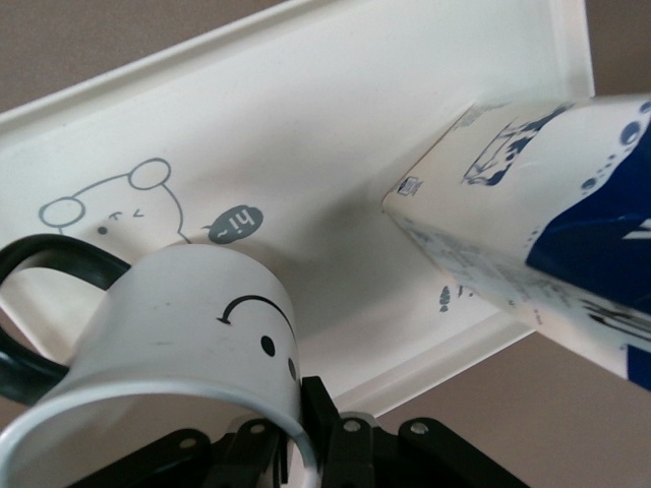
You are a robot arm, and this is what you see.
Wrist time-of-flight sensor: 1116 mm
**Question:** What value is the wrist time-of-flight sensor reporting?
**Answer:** The wrist time-of-flight sensor reports 1116 mm.

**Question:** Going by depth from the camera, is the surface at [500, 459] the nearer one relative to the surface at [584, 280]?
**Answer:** no

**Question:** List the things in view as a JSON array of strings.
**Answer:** ["white mug with a black handle", "white tray", "blue and white carton", "black gripper", "brown surface"]

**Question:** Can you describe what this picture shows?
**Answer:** A black gripper is at the rim of a white mug with a smiley face and a black handle, beside a white tray with a bear drawing and a blue and white carton.

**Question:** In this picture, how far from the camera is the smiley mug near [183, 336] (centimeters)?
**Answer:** 11.9

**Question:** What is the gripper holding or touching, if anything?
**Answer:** The rim of a white mug

